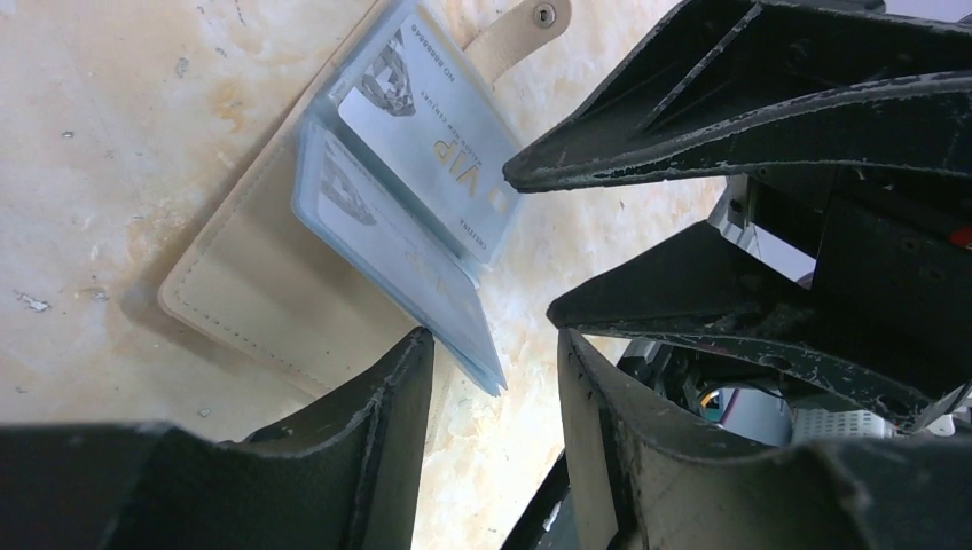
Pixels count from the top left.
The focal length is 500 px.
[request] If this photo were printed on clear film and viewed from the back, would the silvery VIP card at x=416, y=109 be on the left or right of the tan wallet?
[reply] left
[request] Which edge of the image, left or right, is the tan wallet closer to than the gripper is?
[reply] left
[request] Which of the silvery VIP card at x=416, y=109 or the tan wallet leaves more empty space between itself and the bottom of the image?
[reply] the silvery VIP card
